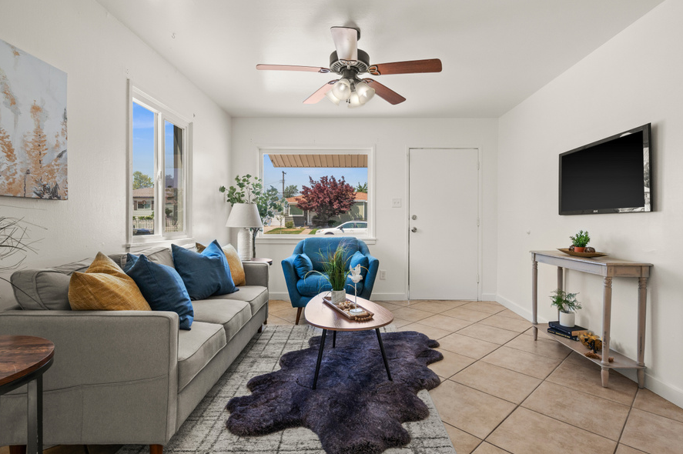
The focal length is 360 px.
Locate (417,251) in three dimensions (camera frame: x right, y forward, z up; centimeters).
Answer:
(101, 474, -32)

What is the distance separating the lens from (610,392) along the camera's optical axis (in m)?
2.25

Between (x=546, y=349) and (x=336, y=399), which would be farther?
(x=546, y=349)

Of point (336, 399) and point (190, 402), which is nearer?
point (190, 402)

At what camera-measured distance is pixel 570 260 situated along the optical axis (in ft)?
8.51

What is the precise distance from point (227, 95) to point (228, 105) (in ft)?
1.22

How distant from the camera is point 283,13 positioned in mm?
2331

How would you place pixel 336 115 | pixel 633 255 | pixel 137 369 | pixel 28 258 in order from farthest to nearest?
pixel 336 115
pixel 633 255
pixel 28 258
pixel 137 369

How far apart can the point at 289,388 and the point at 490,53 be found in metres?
2.91

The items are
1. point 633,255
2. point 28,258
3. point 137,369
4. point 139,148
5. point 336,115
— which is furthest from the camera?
point 336,115

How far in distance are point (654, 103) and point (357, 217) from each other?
328 cm

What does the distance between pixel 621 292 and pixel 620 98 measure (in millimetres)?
1398

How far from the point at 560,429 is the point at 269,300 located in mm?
3650

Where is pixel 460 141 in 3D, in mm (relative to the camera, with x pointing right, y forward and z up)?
(1582, 4679, 1137)

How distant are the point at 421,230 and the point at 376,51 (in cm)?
250

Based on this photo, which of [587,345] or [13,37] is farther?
[587,345]

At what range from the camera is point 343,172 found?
4.89 m

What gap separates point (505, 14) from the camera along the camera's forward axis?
2.28 m

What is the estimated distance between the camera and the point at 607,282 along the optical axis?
226cm

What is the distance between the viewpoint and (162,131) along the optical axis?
3.25m

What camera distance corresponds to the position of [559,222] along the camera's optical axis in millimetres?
3270

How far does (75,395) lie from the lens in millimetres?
1566

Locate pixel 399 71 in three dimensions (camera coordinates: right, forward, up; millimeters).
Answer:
(396, 2409, 1061)
